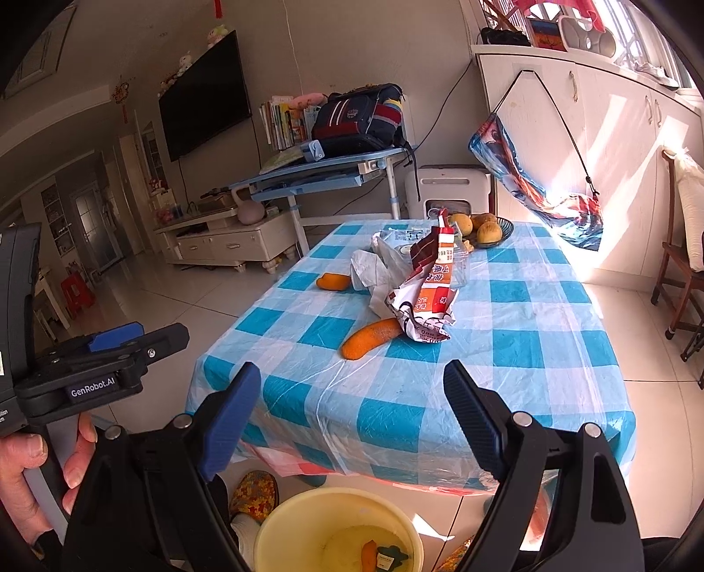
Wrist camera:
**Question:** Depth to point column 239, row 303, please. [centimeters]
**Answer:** 135.6 cm.

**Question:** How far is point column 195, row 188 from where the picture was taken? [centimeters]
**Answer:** 206.7 cm.

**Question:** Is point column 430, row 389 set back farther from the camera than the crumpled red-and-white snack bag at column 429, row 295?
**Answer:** No.

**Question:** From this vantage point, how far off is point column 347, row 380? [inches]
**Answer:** 10.0 in.

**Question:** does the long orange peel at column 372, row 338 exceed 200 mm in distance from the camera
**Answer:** Yes.

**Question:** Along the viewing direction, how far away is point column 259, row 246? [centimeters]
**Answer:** 145.9 cm.

